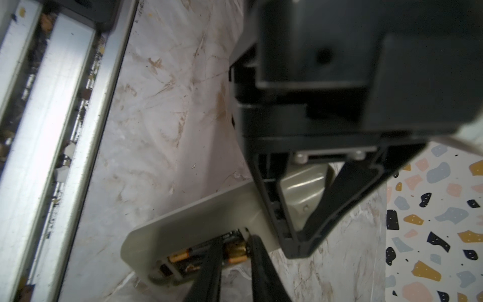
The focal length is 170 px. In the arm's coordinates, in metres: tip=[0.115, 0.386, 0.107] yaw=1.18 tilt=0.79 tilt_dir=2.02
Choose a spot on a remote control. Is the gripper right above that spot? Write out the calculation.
Remote control: pixel (199, 217)
Going straight down, the gripper lands at: (234, 245)
Error right in the picture: about -0.018 m
Error up in the picture: about 0.015 m
Picture right, in the arm's axes = (cos(yaw), sin(yaw)) = (cos(1.18), sin(1.18)) = (0.381, 0.925)
Picture up, in the arm's axes = (-sin(yaw), cos(yaw)) = (-0.925, 0.381)
Move = error right * picture right + error up * picture up = -0.018 * (0.381, 0.925) + 0.015 * (-0.925, 0.381) = (-0.021, -0.011) m
Target = tip + move = (0.115, 0.386) + (-0.021, -0.011) = (0.094, 0.375) m
Distance to move = sqrt((-0.021)^2 + (-0.011)^2) = 0.024 m
Lined up (within 0.02 m)? 0.024 >= 0.02, so no
